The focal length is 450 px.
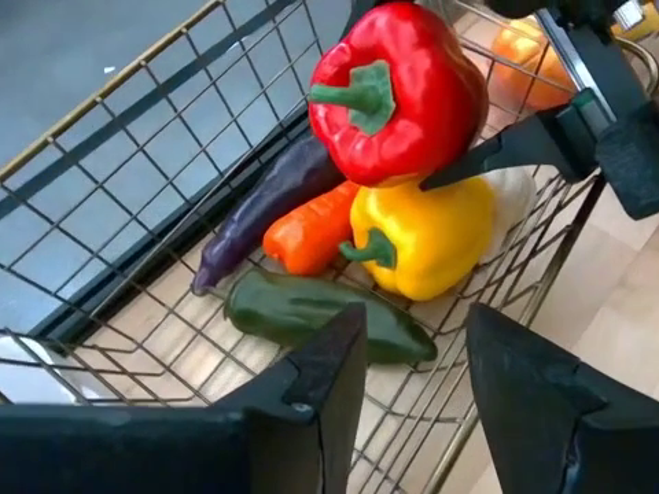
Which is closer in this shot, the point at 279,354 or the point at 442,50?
the point at 442,50

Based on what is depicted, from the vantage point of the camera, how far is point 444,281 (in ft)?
0.80

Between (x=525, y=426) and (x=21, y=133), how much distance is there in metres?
1.72

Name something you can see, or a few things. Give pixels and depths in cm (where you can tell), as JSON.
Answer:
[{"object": "slim eggplant", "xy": [265, 207], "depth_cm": 29.4}, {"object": "dark green pepper", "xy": [321, 312]}, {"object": "carrot", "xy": [313, 232], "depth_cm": 27.6}, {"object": "wire-mesh basket", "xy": [94, 207]}, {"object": "yellow pepper", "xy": [423, 233], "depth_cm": 23.1}]

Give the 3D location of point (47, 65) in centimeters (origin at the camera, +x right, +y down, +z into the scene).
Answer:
(-94.9, -61.5, 159.3)

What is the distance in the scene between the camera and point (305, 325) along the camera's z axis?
254mm

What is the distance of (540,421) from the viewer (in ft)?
0.22

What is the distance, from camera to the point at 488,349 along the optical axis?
87 millimetres

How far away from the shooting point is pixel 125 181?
4.331 feet

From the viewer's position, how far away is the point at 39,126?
4.746ft

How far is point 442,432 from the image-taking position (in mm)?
247

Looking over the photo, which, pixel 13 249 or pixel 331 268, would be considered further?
pixel 13 249

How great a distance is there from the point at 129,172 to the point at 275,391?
1410mm

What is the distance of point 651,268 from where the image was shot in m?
0.27

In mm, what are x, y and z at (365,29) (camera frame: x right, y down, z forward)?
(16, -93, 188)

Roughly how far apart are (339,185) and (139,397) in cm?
18.2

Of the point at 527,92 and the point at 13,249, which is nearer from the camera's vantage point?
the point at 527,92

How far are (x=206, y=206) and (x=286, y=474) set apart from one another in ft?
0.98
